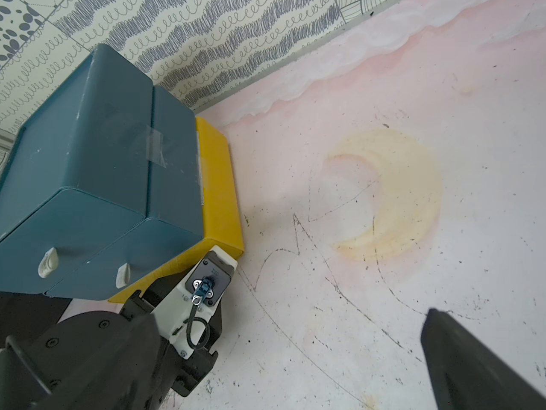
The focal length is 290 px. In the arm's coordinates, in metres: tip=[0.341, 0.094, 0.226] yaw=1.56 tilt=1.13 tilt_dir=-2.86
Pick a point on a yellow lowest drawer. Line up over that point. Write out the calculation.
Yellow lowest drawer: at (220, 181)
Going straight down, the gripper lands at: (417, 355)
Error right in the image ≈ -0.213 m
Error up in the image ≈ 0.200 m
Image right, in the arm's axes = (cos(yaw), sin(yaw)) = (cos(1.56), sin(1.56)) = (0.011, 1.000)
Image up, in the arm's axes = (-sin(yaw), cos(yaw)) = (-1.000, 0.011)
Move = error right × image right + error up × image up = -0.213 × (0.011, 1.000) + 0.200 × (-1.000, 0.011) = (-0.202, -0.211) m
Target = tip + move = (0.341, 0.094) + (-0.202, -0.211) = (0.139, -0.117) m
Length of the move = √((-0.202)² + (-0.211)²) = 0.292 m
Lined up before moving (within 0.02 m)? 0.292 ≥ 0.02, so no
